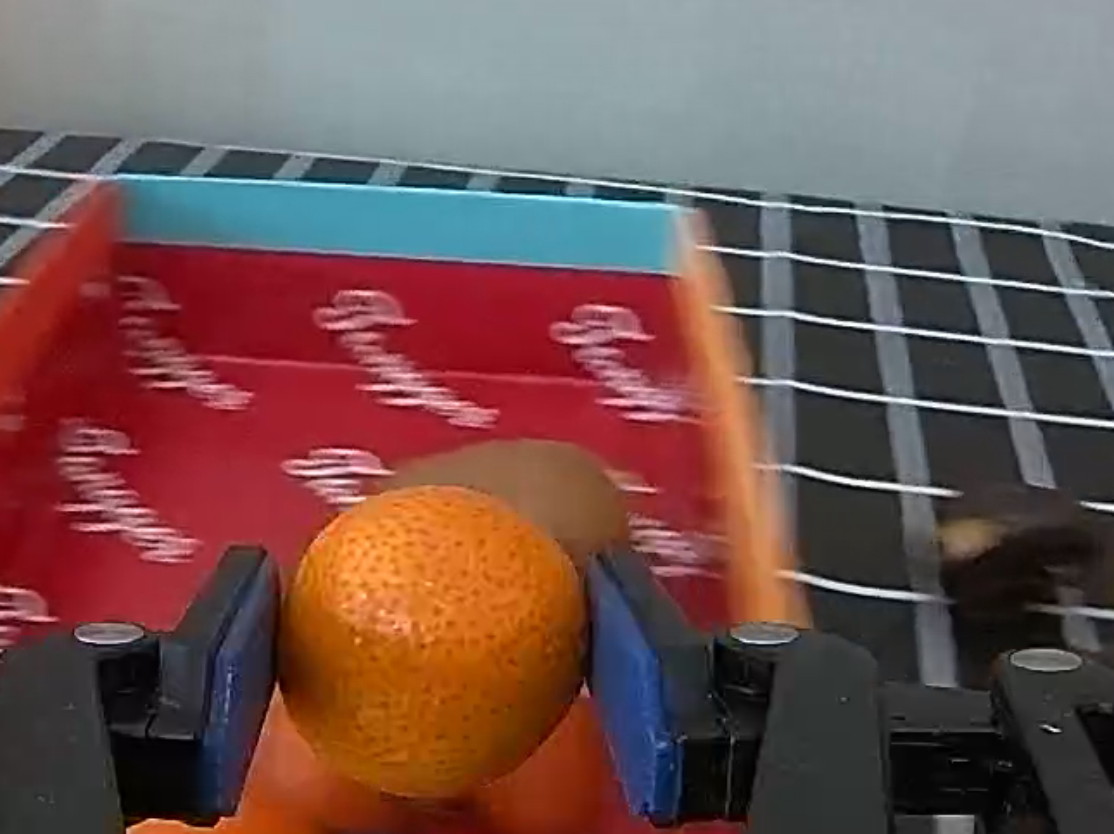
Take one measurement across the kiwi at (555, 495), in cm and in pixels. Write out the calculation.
Physical size ≈ 4.1 cm
Endpoints: (441, 452), (627, 523)
Size in pixels = √((627 − 441)² + (523 − 452)²) = 199 px
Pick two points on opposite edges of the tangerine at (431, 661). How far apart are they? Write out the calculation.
Physical size ≈ 3.4 cm
Endpoints: (431, 487), (431, 798)
Size in pixels = 798 − 487 = 311 px
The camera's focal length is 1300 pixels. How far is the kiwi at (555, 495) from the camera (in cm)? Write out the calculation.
Depth = focal length × physical size / size in pixels = 1300 × 4.1 / 199 = 26.8 cm
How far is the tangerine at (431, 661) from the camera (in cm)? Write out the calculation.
Depth = focal length × physical size / size in pixels = 1300 × 3.4 / 311 = 14.2 cm
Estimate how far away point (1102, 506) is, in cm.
32.3
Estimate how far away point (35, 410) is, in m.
0.31
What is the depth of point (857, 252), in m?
0.47
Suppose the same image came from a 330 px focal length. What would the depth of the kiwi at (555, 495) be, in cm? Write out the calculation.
Depth = focal length × physical size / size in pixels = 330 × 4.1 / 199 = 6.8 cm
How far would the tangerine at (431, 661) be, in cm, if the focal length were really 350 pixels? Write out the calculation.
Depth = focal length × physical size / size in pixels = 350 × 3.4 / 311 = 3.8 cm
